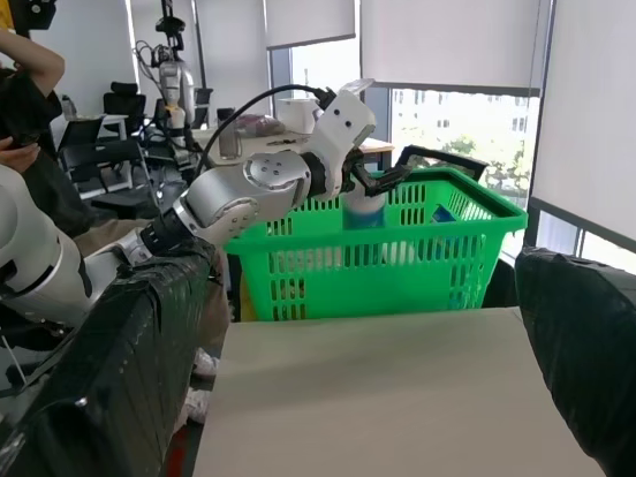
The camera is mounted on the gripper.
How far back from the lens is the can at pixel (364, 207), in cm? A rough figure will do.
64 cm
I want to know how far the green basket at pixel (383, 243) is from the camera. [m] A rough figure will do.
0.59 m
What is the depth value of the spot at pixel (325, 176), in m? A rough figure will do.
0.48 m
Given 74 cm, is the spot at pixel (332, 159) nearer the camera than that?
yes
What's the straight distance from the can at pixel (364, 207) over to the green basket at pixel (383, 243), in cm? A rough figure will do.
7 cm
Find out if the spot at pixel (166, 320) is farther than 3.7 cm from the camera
yes
